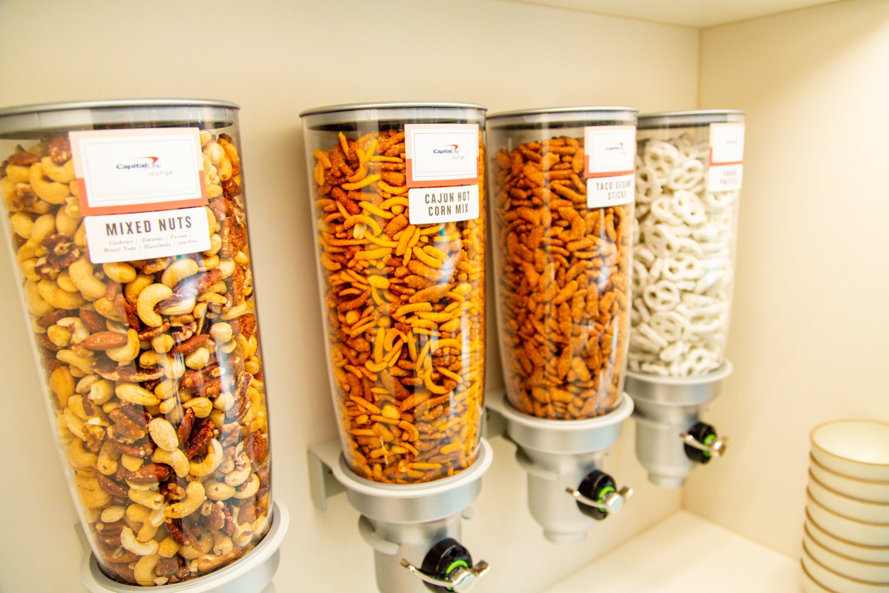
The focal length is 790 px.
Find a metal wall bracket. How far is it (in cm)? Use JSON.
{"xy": [324, 472], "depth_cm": 87.5}
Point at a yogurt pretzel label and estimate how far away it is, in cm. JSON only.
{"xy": [725, 157], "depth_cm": 95.9}
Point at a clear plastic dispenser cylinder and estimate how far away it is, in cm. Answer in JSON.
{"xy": [403, 282], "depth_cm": 73.1}
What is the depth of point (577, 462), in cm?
92.5
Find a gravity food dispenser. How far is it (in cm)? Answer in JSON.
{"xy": [563, 299], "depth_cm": 85.7}
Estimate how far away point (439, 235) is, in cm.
73.6
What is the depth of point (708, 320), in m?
0.998
